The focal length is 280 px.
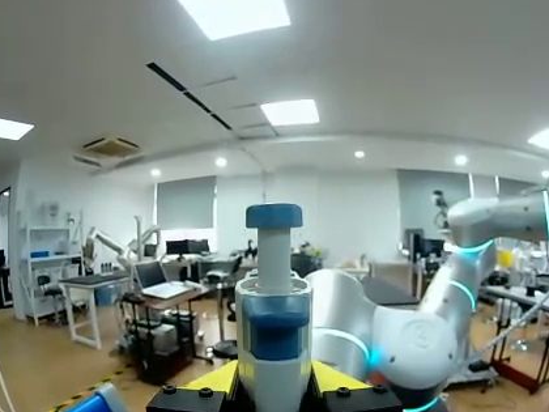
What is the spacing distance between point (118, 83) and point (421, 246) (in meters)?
5.223

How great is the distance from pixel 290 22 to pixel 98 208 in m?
4.785

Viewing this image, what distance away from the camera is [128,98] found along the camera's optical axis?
96.78 inches

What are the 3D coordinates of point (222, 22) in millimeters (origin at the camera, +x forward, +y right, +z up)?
(1547, -329, 1251)

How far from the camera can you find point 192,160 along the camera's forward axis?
458.8 centimetres

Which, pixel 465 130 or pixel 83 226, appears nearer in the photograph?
pixel 465 130

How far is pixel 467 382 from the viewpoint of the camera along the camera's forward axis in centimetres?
150.5

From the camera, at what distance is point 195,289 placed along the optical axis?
86.87 inches

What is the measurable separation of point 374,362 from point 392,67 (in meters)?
2.484

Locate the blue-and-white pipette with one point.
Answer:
(272, 326)

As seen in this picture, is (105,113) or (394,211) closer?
(105,113)

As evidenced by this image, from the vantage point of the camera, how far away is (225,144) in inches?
160.89

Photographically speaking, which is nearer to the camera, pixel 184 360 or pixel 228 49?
pixel 228 49

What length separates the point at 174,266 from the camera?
5.234m

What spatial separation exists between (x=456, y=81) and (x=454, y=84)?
5.4cm

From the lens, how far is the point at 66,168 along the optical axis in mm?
3962

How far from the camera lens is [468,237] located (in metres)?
0.454

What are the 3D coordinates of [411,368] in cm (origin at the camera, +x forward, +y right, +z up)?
(22.5, 14.4, -16.0)
